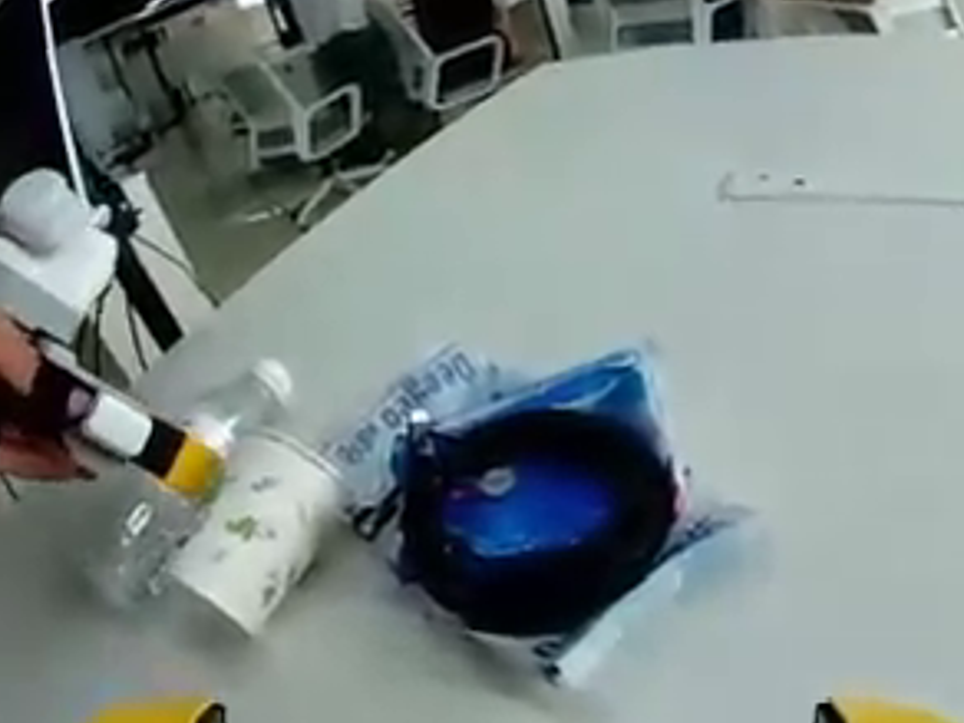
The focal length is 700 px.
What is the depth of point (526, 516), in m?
0.280
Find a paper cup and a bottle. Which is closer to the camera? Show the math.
Paper cup: pixel (275, 510), depth ≈ 28.7 cm
Bottle: pixel (156, 516), depth ≈ 33.8 cm
Comparison: 28.7 < 33.8
Closer to the camera: paper cup
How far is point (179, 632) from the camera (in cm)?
30.9
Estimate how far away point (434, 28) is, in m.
2.871
